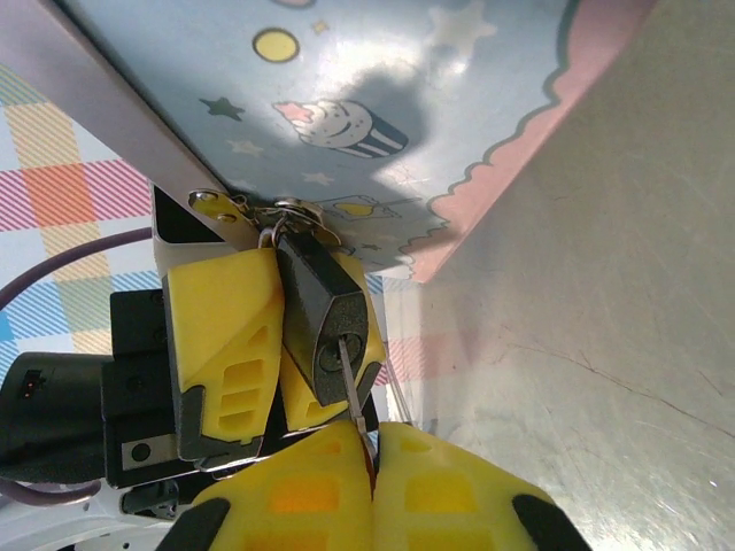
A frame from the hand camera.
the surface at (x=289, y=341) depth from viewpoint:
113 mm
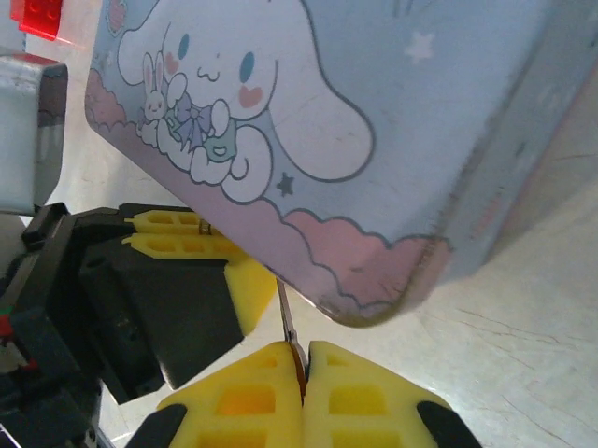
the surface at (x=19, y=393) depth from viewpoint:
101 mm
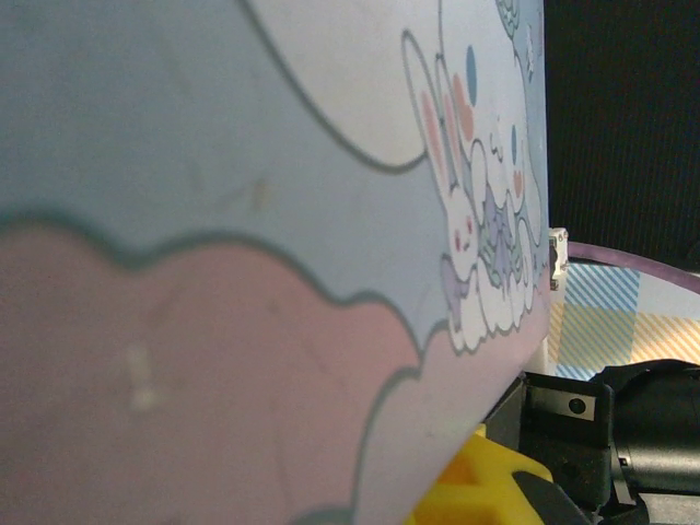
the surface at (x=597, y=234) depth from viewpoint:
420 mm
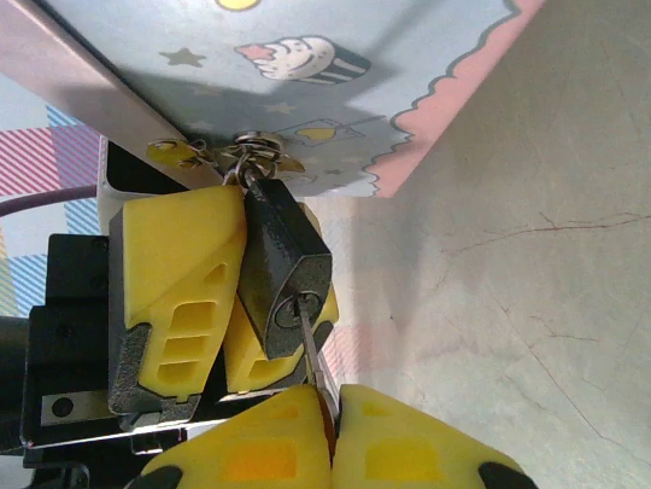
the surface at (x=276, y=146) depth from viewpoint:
111 mm
